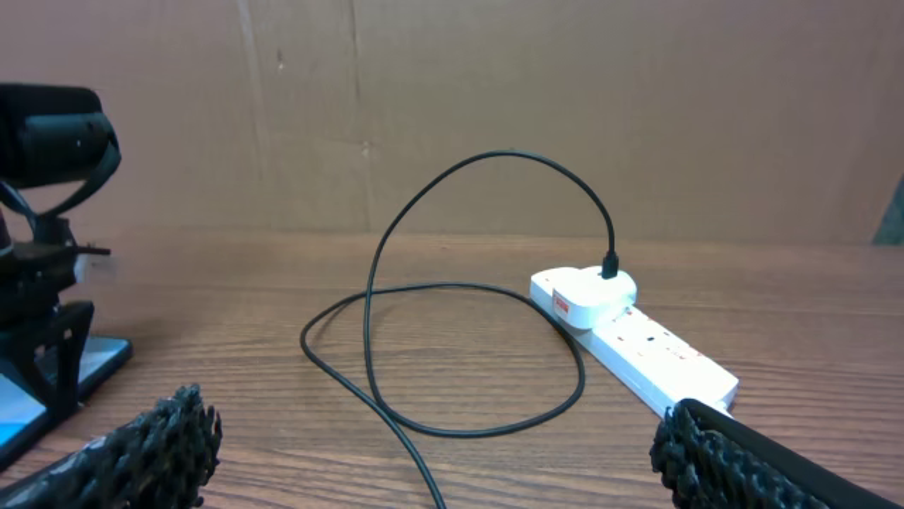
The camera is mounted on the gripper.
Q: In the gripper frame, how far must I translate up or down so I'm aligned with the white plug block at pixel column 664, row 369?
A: The gripper should go 14.8 cm down.
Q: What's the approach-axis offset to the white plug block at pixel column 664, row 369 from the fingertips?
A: Estimated 20.1 cm.
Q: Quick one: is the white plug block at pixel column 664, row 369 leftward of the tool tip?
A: no
